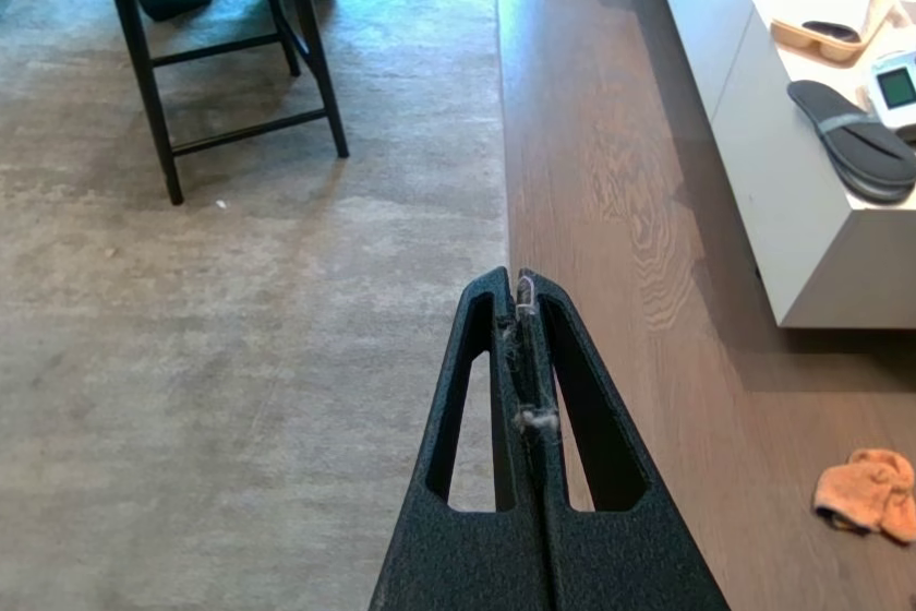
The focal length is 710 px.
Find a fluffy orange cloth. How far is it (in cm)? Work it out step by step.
Location: (866, 502)
Edges: (820, 478), (914, 500)
Size in pixels = sqrt((914 - 820)^2 + (500 - 478)^2) = 97 px
Actual size ≈ 15.2 cm
Depth = focal length * actual size / size in pixels = 710 * 15.2 / 97 = 111.3 cm
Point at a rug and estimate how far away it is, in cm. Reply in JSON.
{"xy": [95, 382], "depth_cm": 131.6}
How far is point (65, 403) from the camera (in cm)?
129.0
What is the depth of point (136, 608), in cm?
108.1
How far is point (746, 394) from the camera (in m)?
1.319
